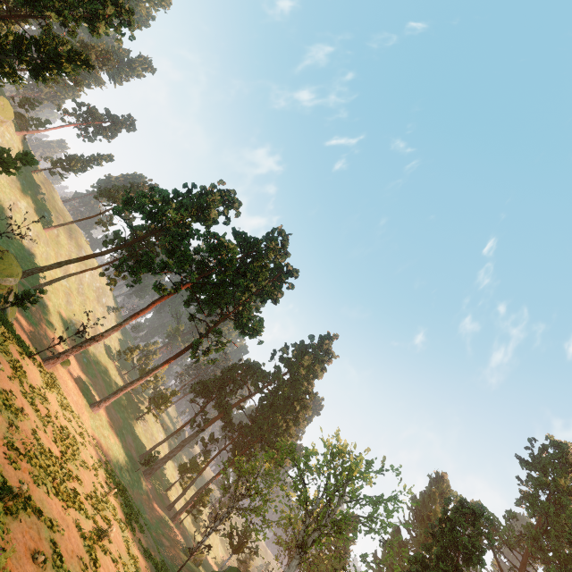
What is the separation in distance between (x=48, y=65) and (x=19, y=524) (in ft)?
120

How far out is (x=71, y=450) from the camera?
20.1 m

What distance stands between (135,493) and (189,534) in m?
18.1

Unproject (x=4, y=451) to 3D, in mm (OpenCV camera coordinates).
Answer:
(-12216, 7183, 12391)

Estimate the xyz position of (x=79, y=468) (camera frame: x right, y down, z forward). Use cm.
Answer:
(-1434, 1272, 1991)

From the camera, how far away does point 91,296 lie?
2625 inches

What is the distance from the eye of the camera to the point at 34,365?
24734mm

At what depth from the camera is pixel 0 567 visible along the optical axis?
7.91m

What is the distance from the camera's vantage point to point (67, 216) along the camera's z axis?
241 ft

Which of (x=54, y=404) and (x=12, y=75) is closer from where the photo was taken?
(x=54, y=404)

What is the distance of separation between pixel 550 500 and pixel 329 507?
124 feet

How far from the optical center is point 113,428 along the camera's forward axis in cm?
3950

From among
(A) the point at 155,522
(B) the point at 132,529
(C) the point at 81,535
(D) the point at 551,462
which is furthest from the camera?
(D) the point at 551,462

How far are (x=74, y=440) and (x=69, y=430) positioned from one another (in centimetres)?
94

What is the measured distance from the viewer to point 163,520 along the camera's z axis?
1497 inches

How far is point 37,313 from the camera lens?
124ft

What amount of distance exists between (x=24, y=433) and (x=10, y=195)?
5131cm

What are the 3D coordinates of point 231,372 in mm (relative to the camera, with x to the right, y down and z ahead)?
(-10493, 16737, 55500)

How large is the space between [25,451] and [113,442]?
26.7 m

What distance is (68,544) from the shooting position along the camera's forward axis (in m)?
12.8

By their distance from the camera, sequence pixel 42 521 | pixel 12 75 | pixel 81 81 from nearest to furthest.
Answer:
pixel 42 521 < pixel 12 75 < pixel 81 81

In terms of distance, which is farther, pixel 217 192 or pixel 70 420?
pixel 217 192

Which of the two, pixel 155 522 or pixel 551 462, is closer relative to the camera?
pixel 155 522
